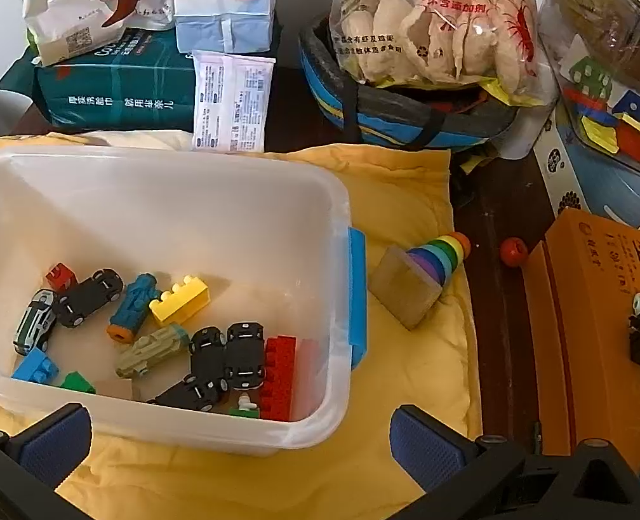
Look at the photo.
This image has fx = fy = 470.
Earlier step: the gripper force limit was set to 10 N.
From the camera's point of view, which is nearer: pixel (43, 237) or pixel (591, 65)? Pixel (43, 237), by the look of it.
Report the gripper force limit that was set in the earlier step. 10 N
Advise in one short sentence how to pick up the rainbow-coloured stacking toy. Grip it gently around its coloured rings or base and lift it steadily so that no loose parts fall off.
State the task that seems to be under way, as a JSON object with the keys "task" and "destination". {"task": "tidying up toys", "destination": "plastic storage bin"}
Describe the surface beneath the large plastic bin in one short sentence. The bin rests on a padded yellow cloth spread over a dark surface.
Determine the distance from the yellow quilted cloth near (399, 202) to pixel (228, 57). Around 23.4 cm.
